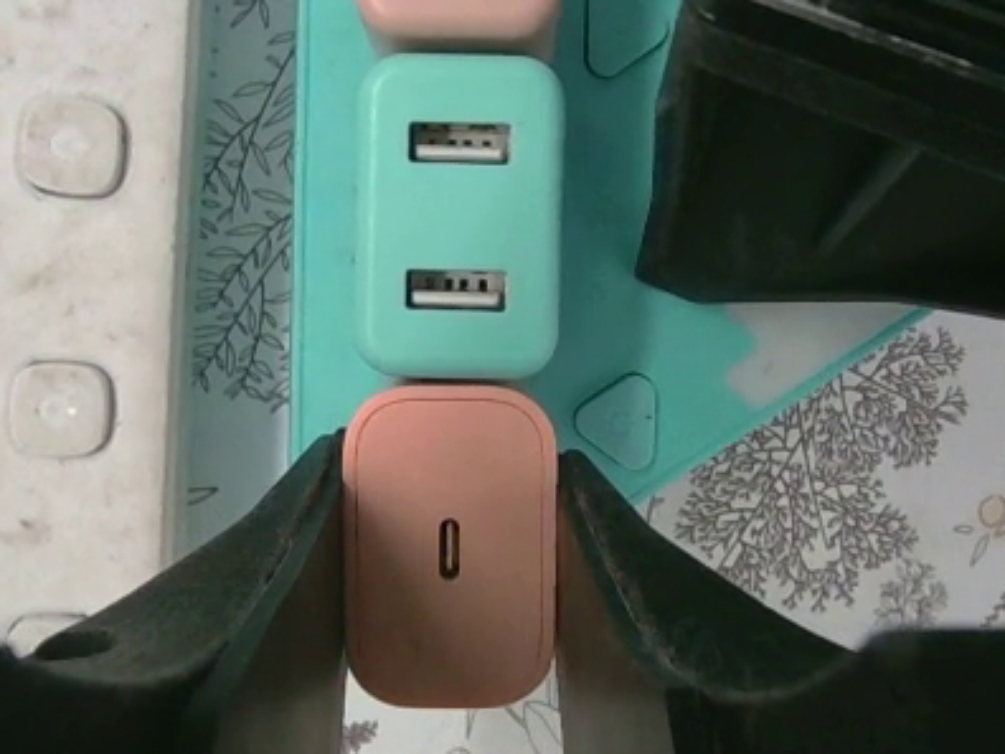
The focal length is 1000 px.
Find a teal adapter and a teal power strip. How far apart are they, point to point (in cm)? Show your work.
Teal adapter: at (458, 214), depth ≈ 12.3 cm
Teal power strip: at (640, 382), depth ≈ 16.7 cm
Difference in the image plane ≈ 3.8 cm
Depth difference = 16.7 - 12.3 = 4.4 cm
Total distance = √(difference in the image plane² + depth difference²) = √(3.8² + 4.4²) = 5.8 cm
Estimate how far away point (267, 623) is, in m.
0.080
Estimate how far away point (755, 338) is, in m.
0.168
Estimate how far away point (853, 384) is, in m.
0.223
